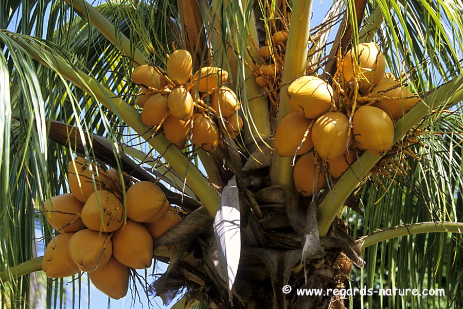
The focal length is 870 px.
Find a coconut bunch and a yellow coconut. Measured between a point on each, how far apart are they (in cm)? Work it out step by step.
Coconut bunch: pixel (340, 118), depth ≈ 316.5 cm
Yellow coconut: pixel (364, 65), depth ≈ 331.1 cm
Offset across the image ≈ 23.3 cm
Depth offset = 331.1 - 316.5 = 14.6 cm
Total distance = sqrt(offset across the image^2 + depth offset^2) = sqrt(23.3^2 + 14.6^2) = 27.5 cm
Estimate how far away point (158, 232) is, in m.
3.507
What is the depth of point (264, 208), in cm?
349.9
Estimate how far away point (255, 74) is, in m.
3.747
